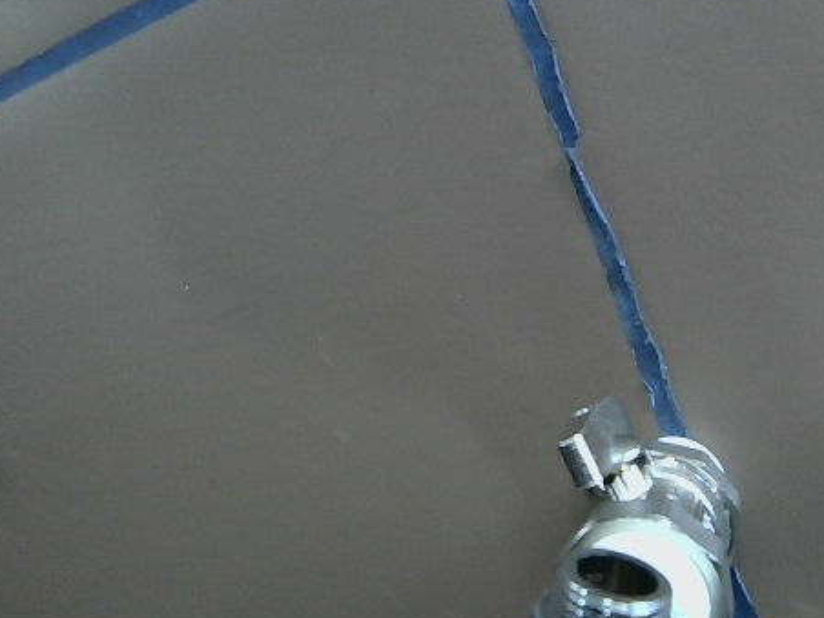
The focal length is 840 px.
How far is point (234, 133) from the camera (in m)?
0.302
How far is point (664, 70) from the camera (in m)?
0.260
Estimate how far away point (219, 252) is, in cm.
30.8
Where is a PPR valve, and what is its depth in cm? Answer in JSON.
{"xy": [640, 595], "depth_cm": 18.5}
